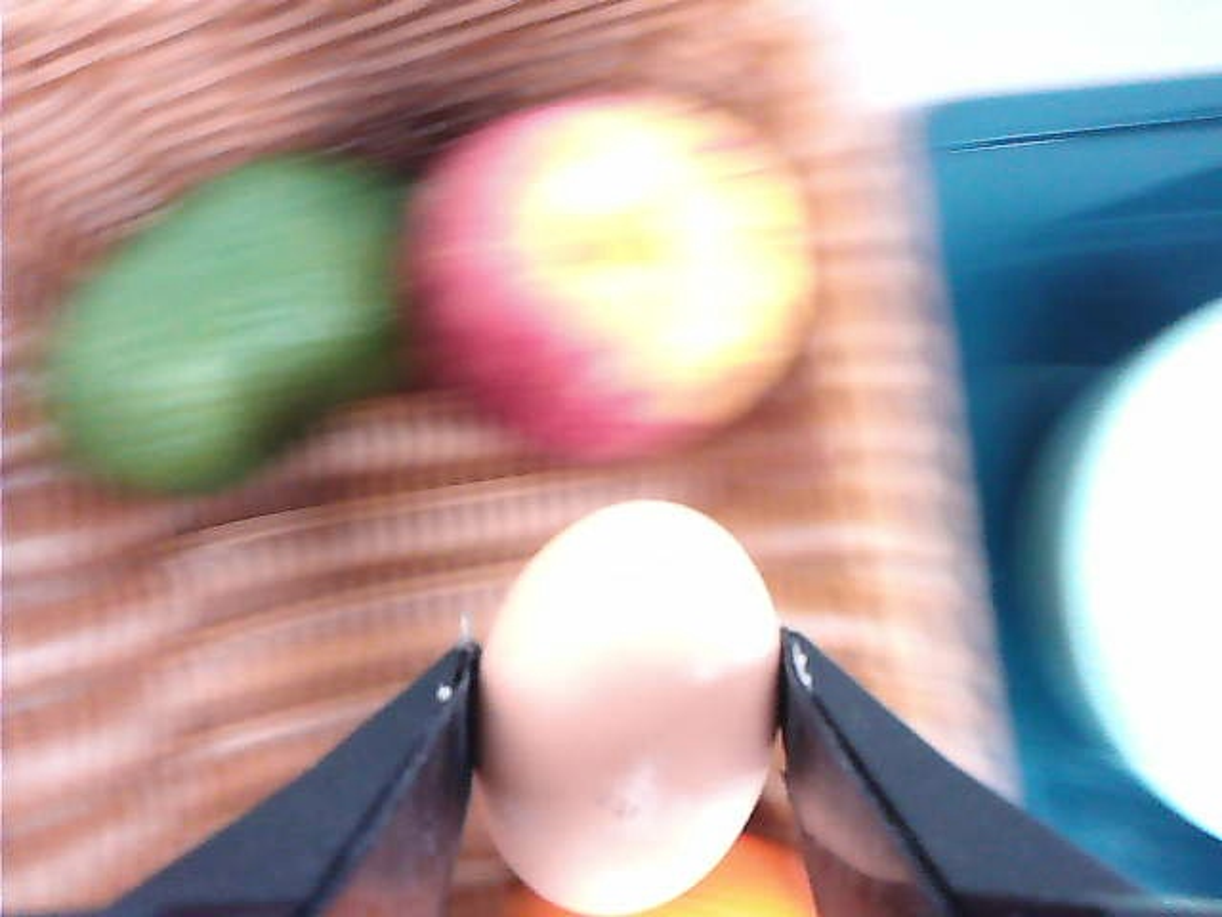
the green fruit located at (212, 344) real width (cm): 5.0
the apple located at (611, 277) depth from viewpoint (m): 0.155
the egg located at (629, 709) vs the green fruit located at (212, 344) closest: egg
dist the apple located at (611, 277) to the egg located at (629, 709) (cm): 8.2
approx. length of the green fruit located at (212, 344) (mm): 78
